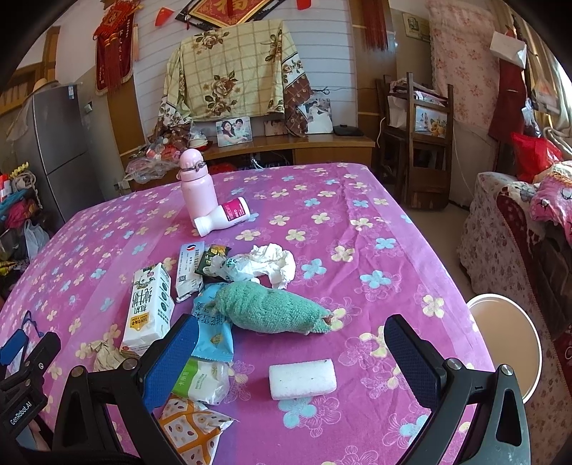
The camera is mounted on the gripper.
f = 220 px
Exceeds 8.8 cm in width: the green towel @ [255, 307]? Nope.
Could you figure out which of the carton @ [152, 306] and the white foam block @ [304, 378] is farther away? The carton is the farther one.
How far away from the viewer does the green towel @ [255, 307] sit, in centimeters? 21.2 cm, roughly.
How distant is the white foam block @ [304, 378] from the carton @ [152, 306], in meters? Close to 0.176 m.
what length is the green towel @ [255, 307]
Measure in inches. It comes to about 4.9 in.
